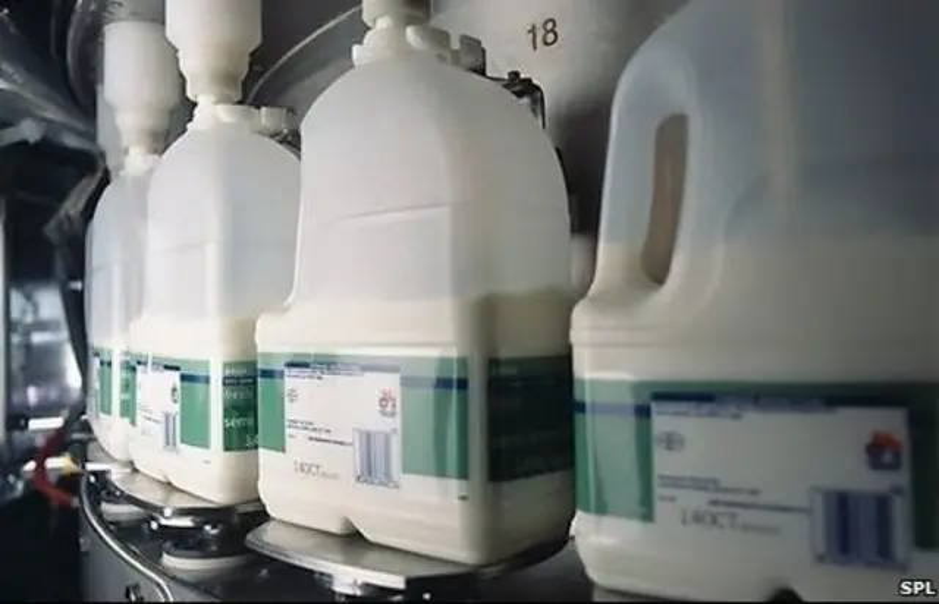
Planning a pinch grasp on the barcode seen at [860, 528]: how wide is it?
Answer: About 3.4 centimetres, judging by the image.
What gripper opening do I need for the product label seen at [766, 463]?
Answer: Around 5.8 centimetres, I'd say.
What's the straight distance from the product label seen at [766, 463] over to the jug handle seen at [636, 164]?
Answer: They're about 12.9 centimetres apart.
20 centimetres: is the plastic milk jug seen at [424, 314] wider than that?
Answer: no
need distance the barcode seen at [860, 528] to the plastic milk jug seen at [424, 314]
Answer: Best guess: 18.9 centimetres.
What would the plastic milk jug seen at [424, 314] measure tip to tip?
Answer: Around 22.0 centimetres, longest side.
